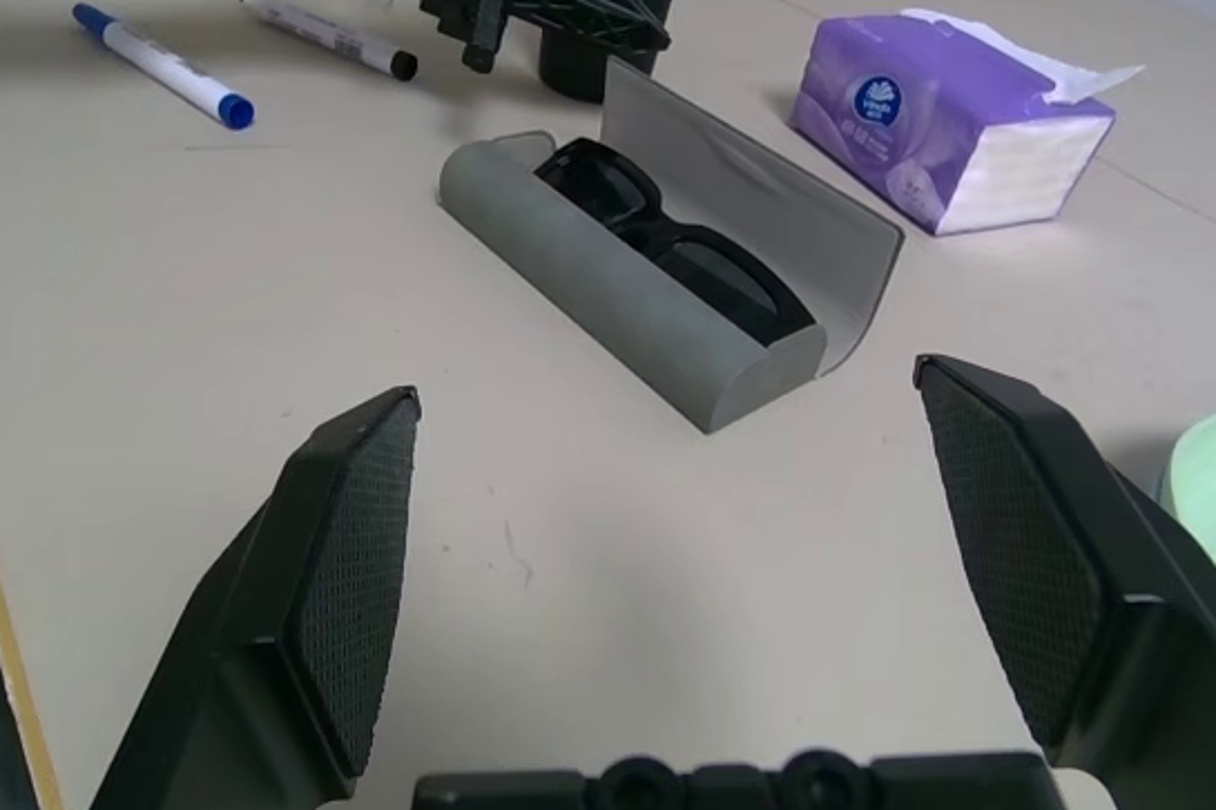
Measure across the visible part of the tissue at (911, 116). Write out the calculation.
Actual size ≈ 14.7 cm
Edges: (802, 87), (1087, 164)
Size in pixels = √((1087 - 802)² + (164 - 87)²) = 295 px
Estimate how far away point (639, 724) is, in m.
0.20
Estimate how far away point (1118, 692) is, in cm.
8.1
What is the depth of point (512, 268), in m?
0.34
